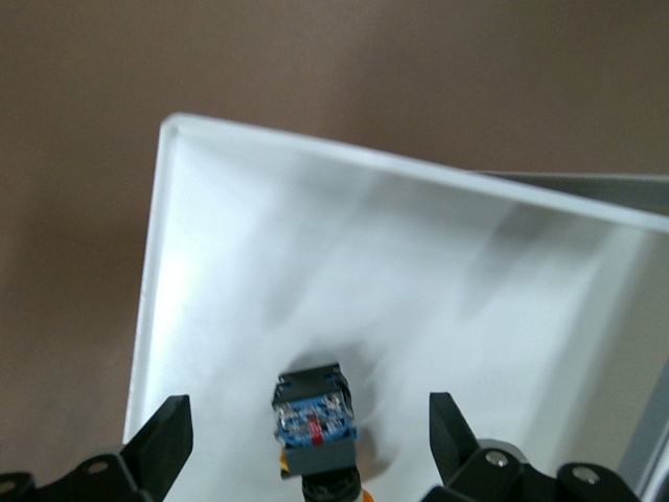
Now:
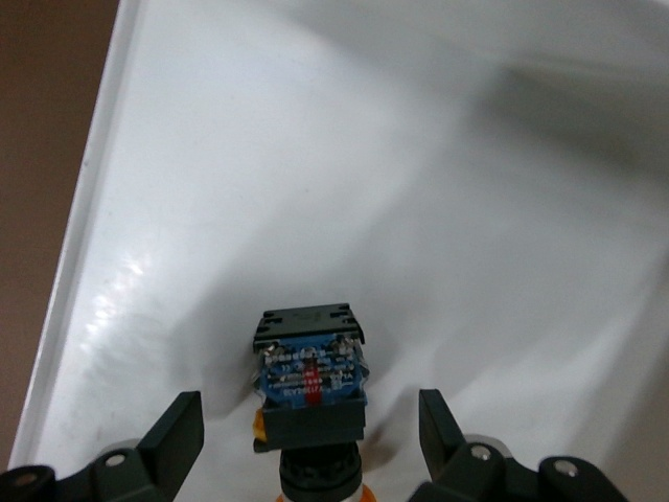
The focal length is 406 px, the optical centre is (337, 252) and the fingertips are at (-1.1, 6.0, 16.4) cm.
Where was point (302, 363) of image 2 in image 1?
[306, 417]
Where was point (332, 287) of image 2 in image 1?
[326, 350]
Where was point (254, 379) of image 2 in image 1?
[275, 431]
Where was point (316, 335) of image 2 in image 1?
[313, 397]
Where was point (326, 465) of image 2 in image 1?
[332, 484]
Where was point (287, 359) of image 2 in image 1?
[296, 415]
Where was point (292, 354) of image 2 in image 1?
[298, 411]
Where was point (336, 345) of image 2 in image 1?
[328, 402]
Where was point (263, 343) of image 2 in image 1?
[279, 405]
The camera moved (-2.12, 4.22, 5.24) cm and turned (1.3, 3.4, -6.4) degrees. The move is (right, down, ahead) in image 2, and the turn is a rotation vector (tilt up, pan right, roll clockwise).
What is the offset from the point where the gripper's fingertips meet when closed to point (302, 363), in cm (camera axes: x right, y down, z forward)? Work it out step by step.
Match in image 1: (306, 417)
Lens distortion: small
With the camera's turn undone = (306, 417) rotated by (-1.3, -3.4, 6.4) degrees = (262, 423)
Shift in y = 423 − 363 = 60 px
Pixels from centre = 423 − 252 = 171 px
Depth = (focal length × move down − pixels from centre × move ahead) ÷ shift = (406 × 4.22 − 171 × 5.24) ÷ 60 = (1713.32 − 896.04) ÷ 60 = 817.28 ÷ 60 = 13.6 cm
Right of the camera = (x − centre x) × depth ÷ focal length = (302 − 337) × 13.6 ÷ 406 = -1.2 cm
Down from the camera = (y − centre y) × depth ÷ focal length = (363 − 252) × 13.6 ÷ 406 = 3.7 cm
Offset = (right, down, depth) − fingertips = (-1.2, 3.7, 13.6) − (-1.1, 6.0, 16.4) = (-0.1, -2.3, -2.8) cm
Between the fingers? no
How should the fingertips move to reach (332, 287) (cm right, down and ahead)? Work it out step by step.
Match in image 1: (326, 350)
Lens distortion: small
With the camera's turn undone = (326, 350) rotated by (-1.3, -3.4, 6.4) degrees = (290, 357)
Shift in y = 357 − 287 = 70 px
Pixels from centre = 357 − 252 = 105 px
Depth = (focal length × move down − pixels from centre × move ahead) ÷ shift = (406 × 4.22 − 105 × 5.24) ÷ 70 = (1713.32 − 550.2) ÷ 70 = 1163.12 ÷ 70 = 16.6 cm
Right of the camera = (x − centre x) × depth ÷ focal length = (332 − 337) × 16.6 ÷ 406 = -0.2 cm
Down from the camera = (y − centre y) × depth ÷ focal length = (287 − 252) × 16.6 ÷ 406 = 1.4 cm
Offset = (right, down, depth) − fingertips = (-0.2, 1.4, 16.6) − (-1.1, 6.0, 16.4) = (0.9, -4.6, 0.2) cm
Between the fingers? no
